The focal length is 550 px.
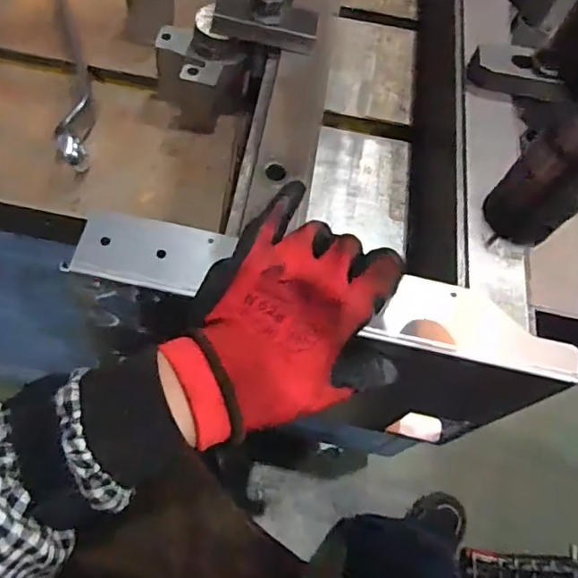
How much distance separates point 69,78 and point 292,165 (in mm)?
236

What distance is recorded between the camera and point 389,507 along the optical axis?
3.694ft

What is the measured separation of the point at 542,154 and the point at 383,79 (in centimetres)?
32.2

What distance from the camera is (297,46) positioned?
0.403 metres

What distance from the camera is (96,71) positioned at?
0.467m

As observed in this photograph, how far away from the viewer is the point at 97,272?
316 mm

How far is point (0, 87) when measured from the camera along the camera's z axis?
42.0cm

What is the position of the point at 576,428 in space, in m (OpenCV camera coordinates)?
(0.613, 0.292, 1.291)

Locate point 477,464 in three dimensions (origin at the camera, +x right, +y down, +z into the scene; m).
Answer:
(0.356, 0.330, 1.141)

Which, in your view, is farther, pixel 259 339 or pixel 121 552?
pixel 121 552

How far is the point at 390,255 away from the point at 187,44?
0.822 ft

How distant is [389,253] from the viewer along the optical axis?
1.113 feet

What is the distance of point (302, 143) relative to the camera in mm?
378

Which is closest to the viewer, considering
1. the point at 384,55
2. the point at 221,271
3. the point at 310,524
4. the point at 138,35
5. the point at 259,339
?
the point at 259,339

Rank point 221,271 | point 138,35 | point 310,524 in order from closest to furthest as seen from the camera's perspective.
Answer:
point 221,271 → point 138,35 → point 310,524

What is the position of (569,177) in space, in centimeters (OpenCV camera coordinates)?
(11.2, -4.7, 23.1)

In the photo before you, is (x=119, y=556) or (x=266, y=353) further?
(x=119, y=556)

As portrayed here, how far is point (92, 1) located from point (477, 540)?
43.63 inches

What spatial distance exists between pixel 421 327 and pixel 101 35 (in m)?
0.407

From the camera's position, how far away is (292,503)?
1105 mm

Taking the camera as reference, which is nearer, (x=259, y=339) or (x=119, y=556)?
(x=259, y=339)

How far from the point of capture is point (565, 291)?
48.2 centimetres

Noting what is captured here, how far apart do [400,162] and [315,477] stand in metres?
0.790
